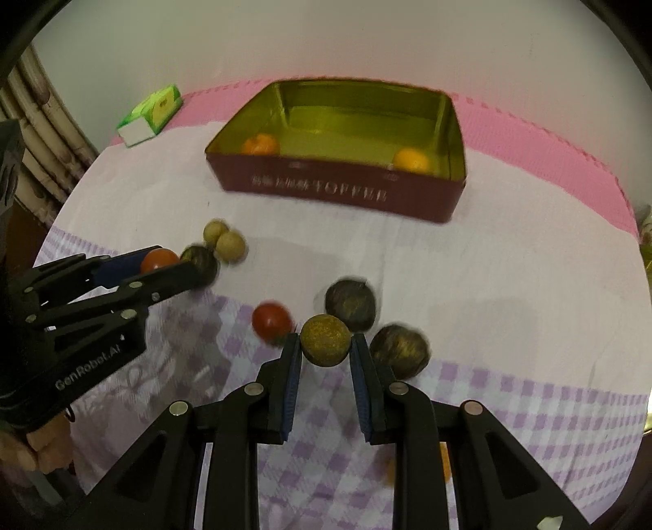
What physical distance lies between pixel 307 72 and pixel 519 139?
37.1 cm

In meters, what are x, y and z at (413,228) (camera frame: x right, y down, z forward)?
(0.074, -0.040, 0.198)

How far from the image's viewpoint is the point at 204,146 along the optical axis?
0.948 ft

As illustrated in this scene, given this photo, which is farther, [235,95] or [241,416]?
[235,95]

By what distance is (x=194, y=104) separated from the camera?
37.6cm

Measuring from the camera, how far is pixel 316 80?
0.829 ft

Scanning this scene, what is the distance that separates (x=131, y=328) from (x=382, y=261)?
0.549 feet

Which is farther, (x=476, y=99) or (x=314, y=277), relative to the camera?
(x=476, y=99)

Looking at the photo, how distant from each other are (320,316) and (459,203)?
179mm

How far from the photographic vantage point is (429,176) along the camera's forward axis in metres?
0.156

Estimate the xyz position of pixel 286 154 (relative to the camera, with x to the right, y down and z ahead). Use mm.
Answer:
(-42, -136, 254)

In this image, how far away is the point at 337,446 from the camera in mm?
137

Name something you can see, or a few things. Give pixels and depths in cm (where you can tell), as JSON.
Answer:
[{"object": "tan longan", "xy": [326, 341], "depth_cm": 10.5}, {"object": "orange fruit", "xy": [446, 465]}]

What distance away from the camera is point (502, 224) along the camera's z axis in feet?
0.627

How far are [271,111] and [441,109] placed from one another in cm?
22.3

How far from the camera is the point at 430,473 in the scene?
0.040m

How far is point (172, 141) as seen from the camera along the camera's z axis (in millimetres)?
317

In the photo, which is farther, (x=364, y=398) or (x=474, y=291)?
(x=474, y=291)
